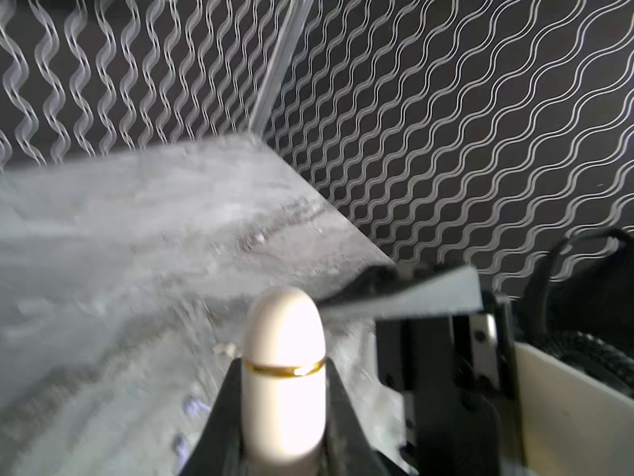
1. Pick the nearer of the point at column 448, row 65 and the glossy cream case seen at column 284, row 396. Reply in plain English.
Between the glossy cream case seen at column 284, row 396 and the point at column 448, row 65, the nearer to the camera turns out to be the glossy cream case seen at column 284, row 396.
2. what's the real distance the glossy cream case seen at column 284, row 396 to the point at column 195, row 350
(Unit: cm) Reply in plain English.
distance from the glossy cream case seen at column 284, row 396 to the point at column 195, row 350 is roughly 36.4 cm
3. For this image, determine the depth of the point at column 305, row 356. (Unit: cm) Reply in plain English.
The camera is separated from the point at column 305, row 356 by 6.4 cm.
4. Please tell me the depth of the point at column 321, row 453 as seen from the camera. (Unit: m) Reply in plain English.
The distance from the camera to the point at column 321, row 453 is 0.068 m.
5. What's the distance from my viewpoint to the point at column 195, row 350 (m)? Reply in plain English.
Seen from the camera, the point at column 195, row 350 lies at a depth of 0.364 m.
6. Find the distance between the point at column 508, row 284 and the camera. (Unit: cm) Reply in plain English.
The depth of the point at column 508, row 284 is 69.3 cm.
